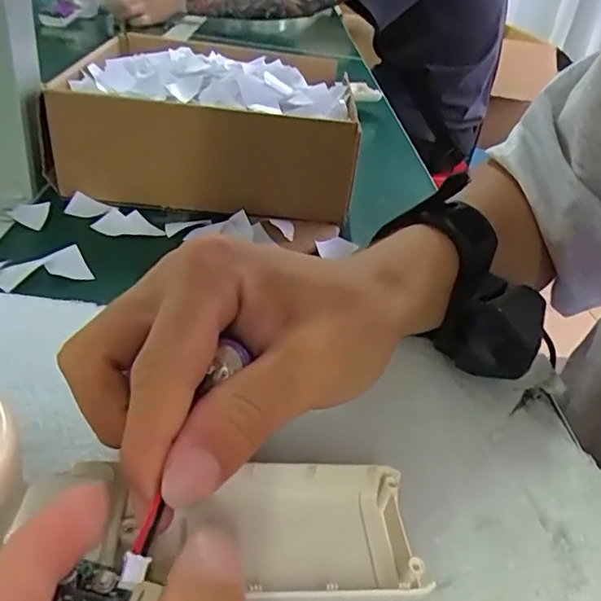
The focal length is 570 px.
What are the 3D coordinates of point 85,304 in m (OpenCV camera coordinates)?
(-0.102, 0.002, 0.272)

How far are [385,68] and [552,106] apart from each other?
38.30 inches

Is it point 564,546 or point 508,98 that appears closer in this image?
point 564,546

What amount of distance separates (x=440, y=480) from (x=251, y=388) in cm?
9.7

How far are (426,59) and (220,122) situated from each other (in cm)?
95.9

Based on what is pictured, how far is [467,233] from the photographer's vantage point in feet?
0.904

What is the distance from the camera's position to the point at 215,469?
0.148 m

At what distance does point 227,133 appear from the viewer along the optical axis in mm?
398

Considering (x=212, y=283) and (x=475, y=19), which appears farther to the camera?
(x=475, y=19)

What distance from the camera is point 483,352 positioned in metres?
0.249

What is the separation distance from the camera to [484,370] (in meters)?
0.251

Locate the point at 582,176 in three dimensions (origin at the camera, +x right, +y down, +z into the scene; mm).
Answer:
(143, -63, 290)

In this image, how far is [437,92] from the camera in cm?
124.8

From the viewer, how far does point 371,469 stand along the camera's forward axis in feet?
0.613

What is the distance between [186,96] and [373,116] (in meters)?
0.314

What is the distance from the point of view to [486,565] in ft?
0.615

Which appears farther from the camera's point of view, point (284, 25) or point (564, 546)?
point (284, 25)

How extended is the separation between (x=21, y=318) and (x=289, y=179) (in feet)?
0.810

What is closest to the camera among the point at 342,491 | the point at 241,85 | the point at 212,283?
the point at 212,283

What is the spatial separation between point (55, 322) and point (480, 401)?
195mm

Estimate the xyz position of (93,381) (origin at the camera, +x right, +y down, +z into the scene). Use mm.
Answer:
(-60, 23, 165)

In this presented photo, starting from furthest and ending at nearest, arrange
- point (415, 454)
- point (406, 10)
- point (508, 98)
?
1. point (508, 98)
2. point (406, 10)
3. point (415, 454)

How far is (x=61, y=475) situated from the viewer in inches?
6.26
